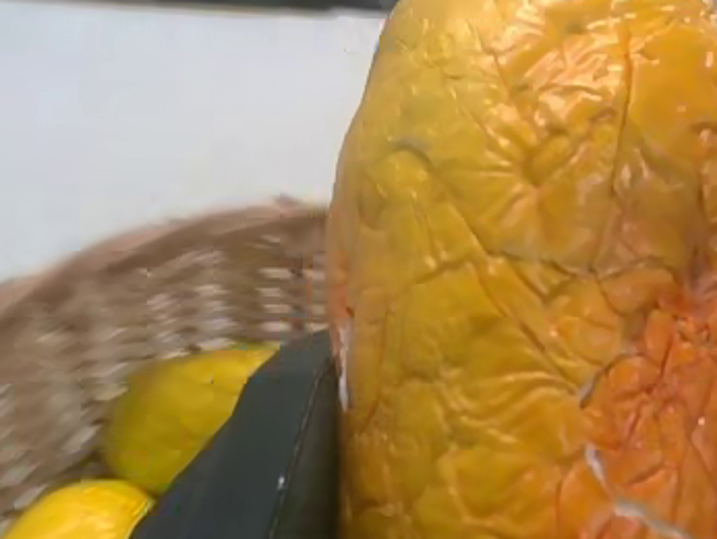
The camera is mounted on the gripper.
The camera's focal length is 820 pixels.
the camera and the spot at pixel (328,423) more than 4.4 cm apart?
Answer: Yes
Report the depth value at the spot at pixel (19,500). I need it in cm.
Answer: About 25.5 cm
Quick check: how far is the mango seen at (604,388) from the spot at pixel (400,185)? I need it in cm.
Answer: About 2.7 cm
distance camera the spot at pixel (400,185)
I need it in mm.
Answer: About 78 mm
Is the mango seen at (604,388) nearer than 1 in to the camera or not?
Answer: No
